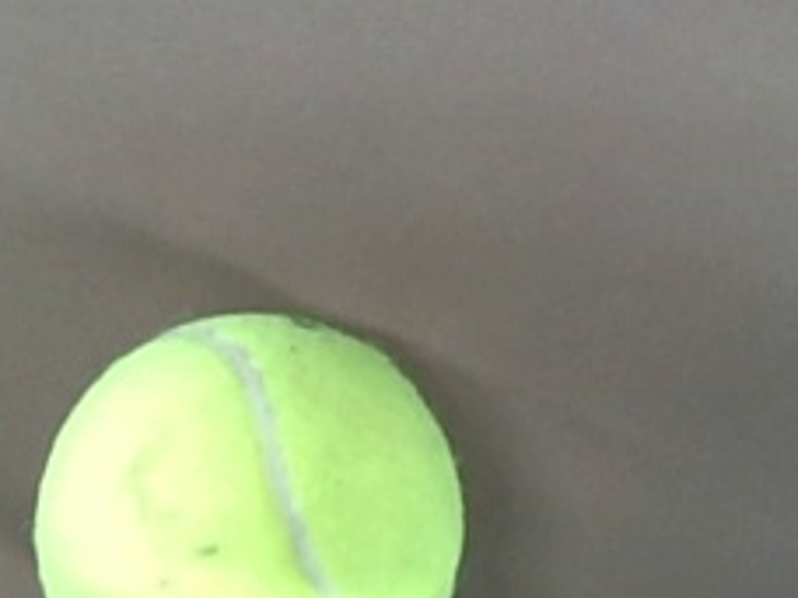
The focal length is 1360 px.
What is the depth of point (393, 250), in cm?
23.3
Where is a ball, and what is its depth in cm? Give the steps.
Position in the image: (250, 522)
Edges: (33, 529), (463, 529)
Size in pixels = 463 − 33 = 430 px
Real size ≈ 6.3 cm
Distance from the camera = focal length × real size / size in pixels = 1360 × 6.3 / 430 = 19.9 cm
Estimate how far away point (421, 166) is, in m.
0.23
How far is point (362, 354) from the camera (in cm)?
20.8
